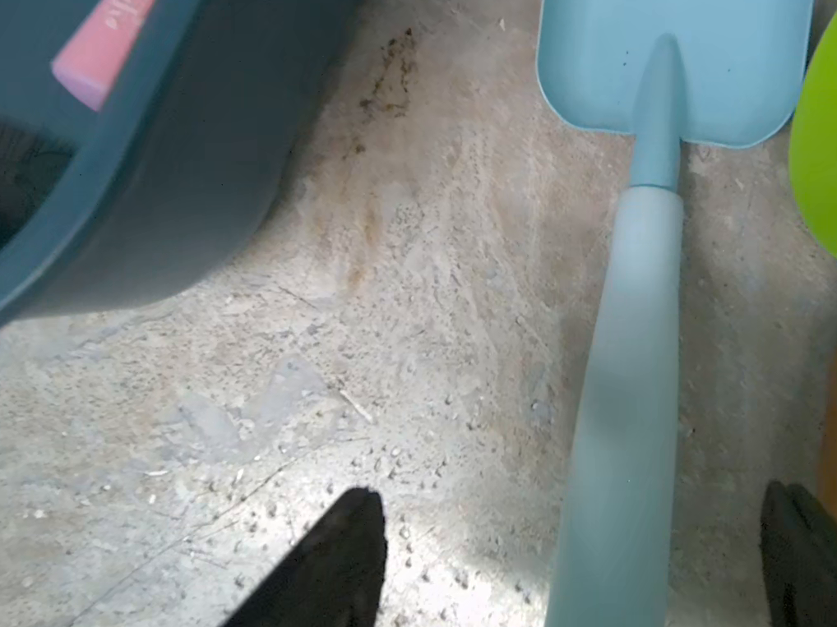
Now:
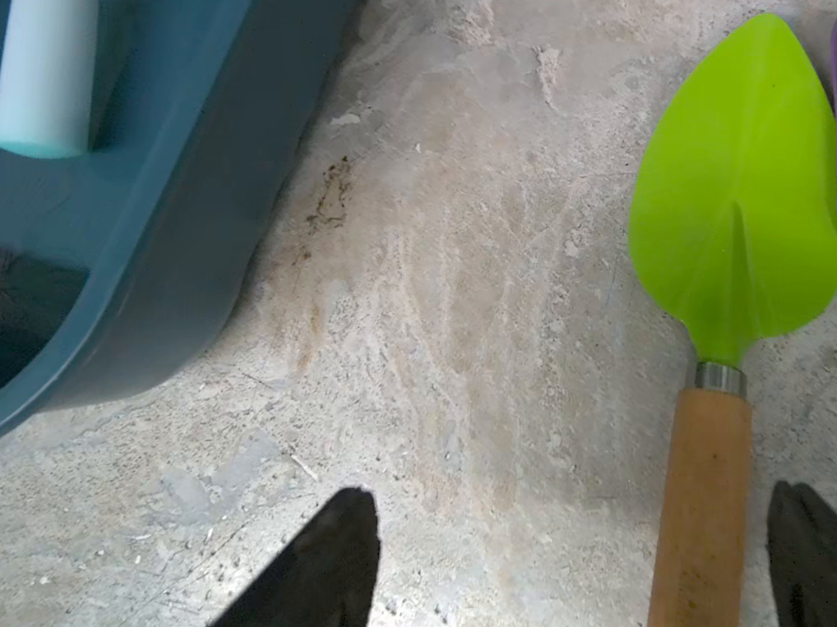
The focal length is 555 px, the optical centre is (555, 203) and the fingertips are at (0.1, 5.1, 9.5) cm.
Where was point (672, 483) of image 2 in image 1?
[836, 464]
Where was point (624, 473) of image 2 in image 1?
[754, 443]
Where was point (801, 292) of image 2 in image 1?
out of view
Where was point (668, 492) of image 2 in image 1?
[824, 473]
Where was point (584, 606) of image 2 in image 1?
[700, 596]
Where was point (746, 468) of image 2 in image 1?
out of view
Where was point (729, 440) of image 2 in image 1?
out of view
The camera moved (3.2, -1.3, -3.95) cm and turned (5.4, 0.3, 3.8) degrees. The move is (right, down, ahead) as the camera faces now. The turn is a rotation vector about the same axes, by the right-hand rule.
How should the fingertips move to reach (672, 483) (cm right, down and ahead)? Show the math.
Same point in image 1: (836, 464)
Lens distortion: small
With the camera's turn undone = (836, 464) rotated by (-5.4, -0.3, -3.8) degrees = (865, 510)
Shift in x = 865 - 672 = 193 px
Pixels from centre = 865 - 555 = 310 px
Depth = (focal length × move right - pixels from centre × move ahead) / shift = (555 × 3.2 - 310 × (-3.95)) / 193 = (1776 - (-1224.5)) / 193 = 3000.5 / 193 = 15.5 cm
Right of the camera ≈ 3.2 cm
Down from the camera ≈ 7.3 cm
Offset = (right, down, depth) - fingertips = (3.2, 7.3, 15.5) - (0.1, 5.1, 9.5) = (3.1, 2.2, 6.0) cm
Between the fingers? no
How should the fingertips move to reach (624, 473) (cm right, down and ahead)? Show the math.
Same point in image 1: (754, 443)
Lens distortion: small
With the camera's turn undone = (754, 443) rotated by (-5.4, -0.3, -3.8) degrees = (778, 493)
Shift in x = 778 - 624 = 154 px
Pixels from centre = 778 - 555 = 223 px
Depth = (focal length × move right - pixels from centre × move ahead) / shift = (555 × 3.2 - 223 × (-3.95)) / 154 = (1776 - (-880.85)) / 154 = 2656.85 / 154 = 17.3 cm
Right of the camera ≈ 2.1 cm
Down from the camera ≈ 7.9 cm
Offset = (right, down, depth) - fingertips = (2.1, 7.9, 17.3) - (0.1, 5.1, 9.5) = (2.0, 2.8, 7.8) cm
Between the fingers? no
